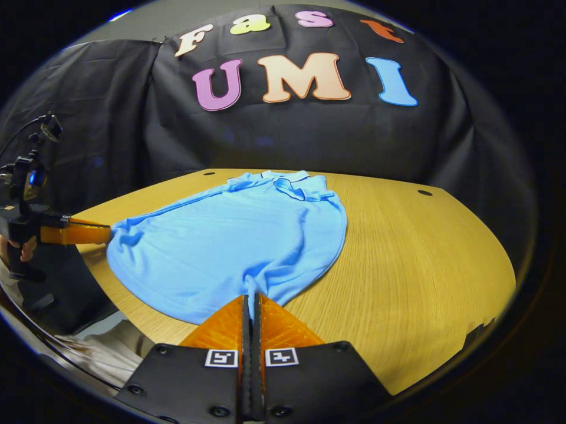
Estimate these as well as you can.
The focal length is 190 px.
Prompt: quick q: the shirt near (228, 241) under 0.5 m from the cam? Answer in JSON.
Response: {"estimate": true}

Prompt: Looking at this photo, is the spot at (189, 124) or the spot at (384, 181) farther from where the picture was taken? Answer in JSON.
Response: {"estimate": "spot at (189, 124)"}

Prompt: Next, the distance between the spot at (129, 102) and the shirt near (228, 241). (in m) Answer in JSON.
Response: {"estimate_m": 1.127}

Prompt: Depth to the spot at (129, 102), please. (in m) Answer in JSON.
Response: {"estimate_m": 0.610}

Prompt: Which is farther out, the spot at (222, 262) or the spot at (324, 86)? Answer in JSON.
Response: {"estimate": "spot at (324, 86)"}

